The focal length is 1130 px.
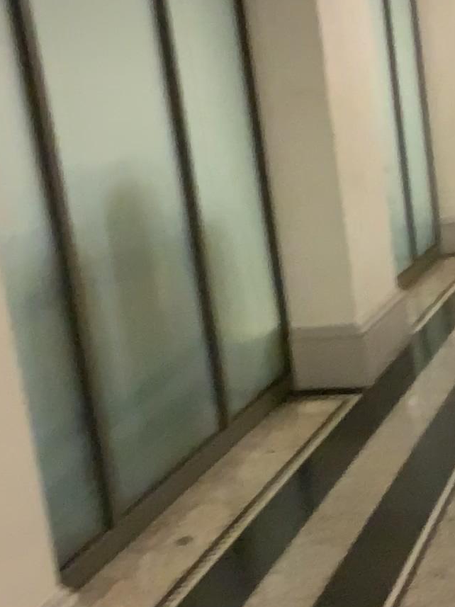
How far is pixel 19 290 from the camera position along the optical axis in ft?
10.8

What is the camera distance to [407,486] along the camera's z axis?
3.88 m

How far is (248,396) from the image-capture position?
4.89 meters

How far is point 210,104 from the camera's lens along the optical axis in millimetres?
4633

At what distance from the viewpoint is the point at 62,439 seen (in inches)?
135

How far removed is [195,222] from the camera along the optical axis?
4.45 meters

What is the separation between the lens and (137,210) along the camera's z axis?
4019 millimetres

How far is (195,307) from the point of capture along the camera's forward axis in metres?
4.42

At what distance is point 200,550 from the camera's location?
3.61 metres
